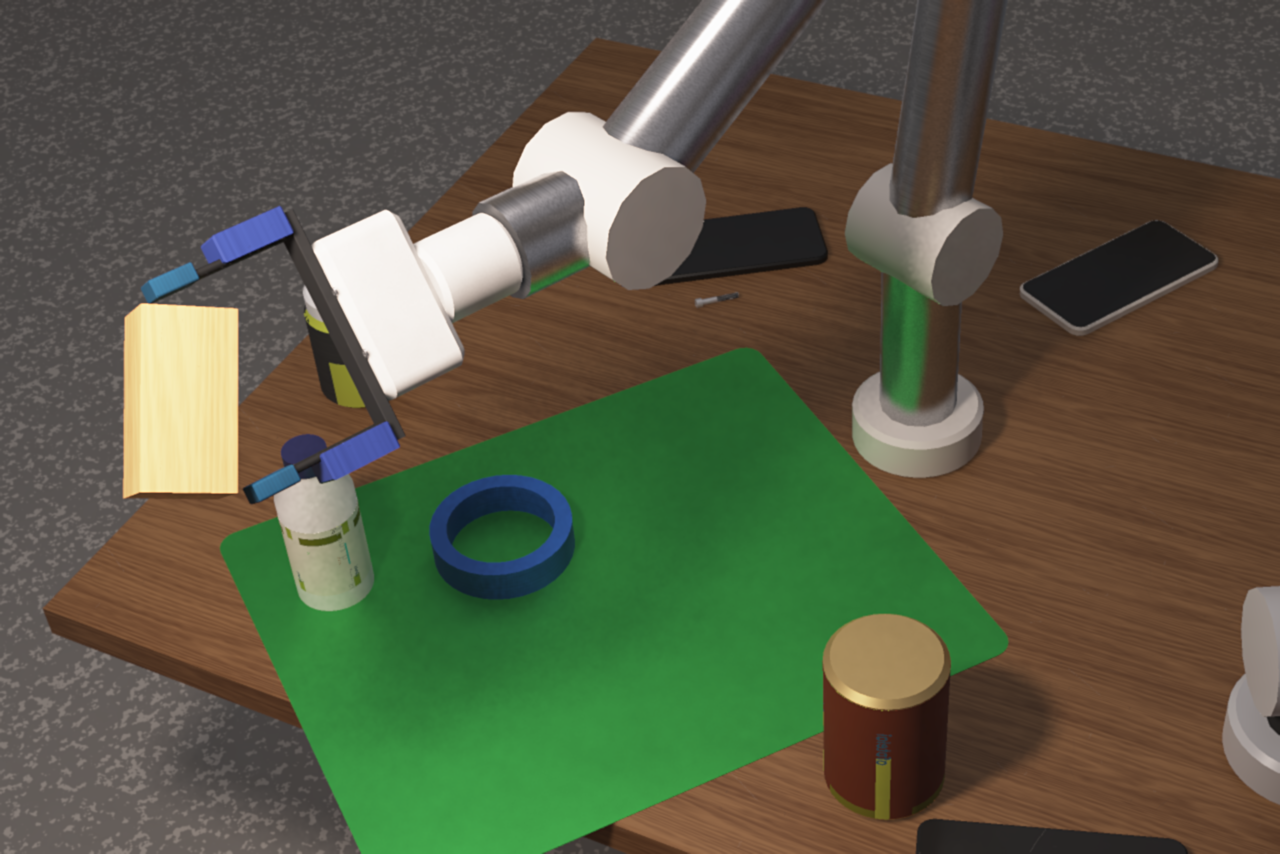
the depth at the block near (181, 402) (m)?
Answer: about 0.94 meters
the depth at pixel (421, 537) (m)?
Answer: about 1.41 meters
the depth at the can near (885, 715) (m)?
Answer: about 1.13 meters
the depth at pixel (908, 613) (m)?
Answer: about 1.32 meters
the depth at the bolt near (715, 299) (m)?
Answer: about 1.58 meters
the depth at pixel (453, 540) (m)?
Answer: about 1.40 meters
